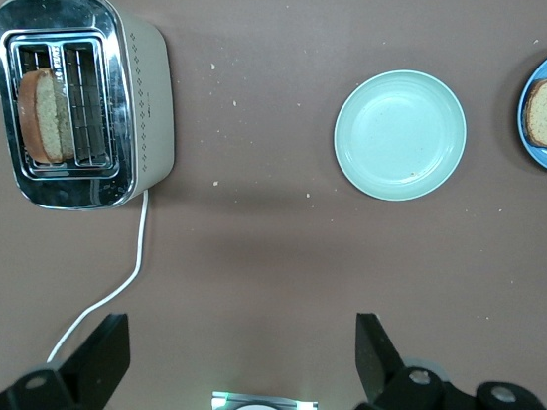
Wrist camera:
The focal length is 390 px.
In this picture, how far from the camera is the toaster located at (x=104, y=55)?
Maybe 423 millimetres.
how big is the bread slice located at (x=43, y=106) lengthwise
It comes to about 98 millimetres.
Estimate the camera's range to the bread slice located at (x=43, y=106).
Looks like 407 millimetres.
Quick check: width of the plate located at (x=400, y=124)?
Looks like 196 millimetres.
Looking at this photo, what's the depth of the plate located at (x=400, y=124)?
Roughly 595 millimetres.
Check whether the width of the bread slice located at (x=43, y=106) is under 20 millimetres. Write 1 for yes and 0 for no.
0
